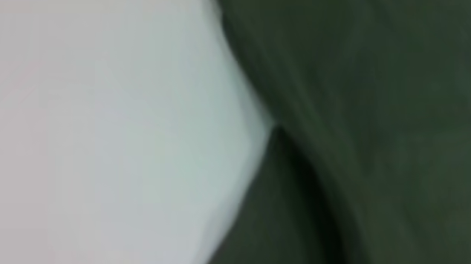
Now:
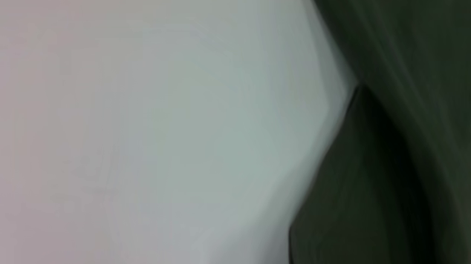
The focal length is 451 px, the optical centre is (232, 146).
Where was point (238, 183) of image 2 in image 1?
[167, 216]
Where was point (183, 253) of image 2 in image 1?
out of view
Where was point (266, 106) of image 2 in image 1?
[190, 147]
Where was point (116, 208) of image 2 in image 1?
[52, 246]
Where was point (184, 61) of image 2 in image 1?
[114, 111]
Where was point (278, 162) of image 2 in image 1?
[203, 196]
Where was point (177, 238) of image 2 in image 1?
out of view
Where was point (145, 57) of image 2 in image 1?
[78, 108]
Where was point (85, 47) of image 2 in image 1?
[21, 102]
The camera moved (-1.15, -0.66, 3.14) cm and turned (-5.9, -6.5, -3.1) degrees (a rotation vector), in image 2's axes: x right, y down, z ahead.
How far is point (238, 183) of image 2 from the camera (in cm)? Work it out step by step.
In image 1: (167, 216)
Lens distortion: small
Without the rotation = (167, 216) rotated by (5.9, 6.5, 3.1) degrees = (217, 166)
Shift in x = 217 - 238 = -21 px
Pixels from centre = 217 - 232 = -15 px
Depth = (focal length * move right - pixels from centre * move ahead) / shift = (451 * (-1.15) - (-15) * 3.14) / (-21) = (-518.65 - (-47.1)) / (-21) = -471.55 / (-21) = 22.5 cm
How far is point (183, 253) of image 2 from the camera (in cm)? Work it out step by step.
In image 1: out of view, so can't triangulate
Estimated depth ~ 20.5 cm
